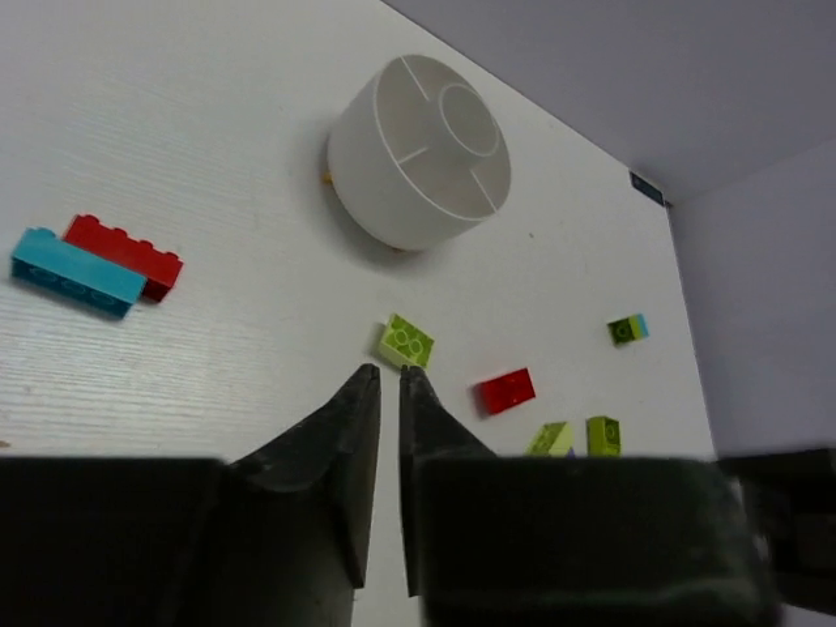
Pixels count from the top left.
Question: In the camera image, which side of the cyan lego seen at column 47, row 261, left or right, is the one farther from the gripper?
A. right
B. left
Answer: B

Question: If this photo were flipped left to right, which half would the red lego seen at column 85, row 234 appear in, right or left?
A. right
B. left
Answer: A

